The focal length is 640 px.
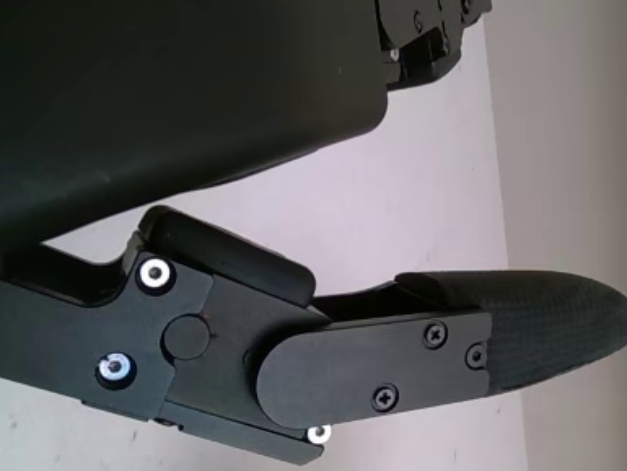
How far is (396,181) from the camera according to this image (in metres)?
0.27

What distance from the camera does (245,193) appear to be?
0.20 m

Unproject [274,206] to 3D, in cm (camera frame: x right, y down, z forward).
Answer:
(-1.2, -0.9, 20.7)

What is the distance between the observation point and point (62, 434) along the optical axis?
15.0 centimetres

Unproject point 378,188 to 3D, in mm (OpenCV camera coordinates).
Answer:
(26, -19, 255)

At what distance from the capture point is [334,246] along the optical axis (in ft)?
0.76

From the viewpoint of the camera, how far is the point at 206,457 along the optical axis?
183 mm

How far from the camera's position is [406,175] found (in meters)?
0.27

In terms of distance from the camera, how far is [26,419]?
5.67 inches

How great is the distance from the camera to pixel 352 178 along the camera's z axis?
0.24 metres

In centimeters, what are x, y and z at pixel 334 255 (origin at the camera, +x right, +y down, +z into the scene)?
(0.8, 0.7, 23.0)

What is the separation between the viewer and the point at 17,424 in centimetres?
14.2
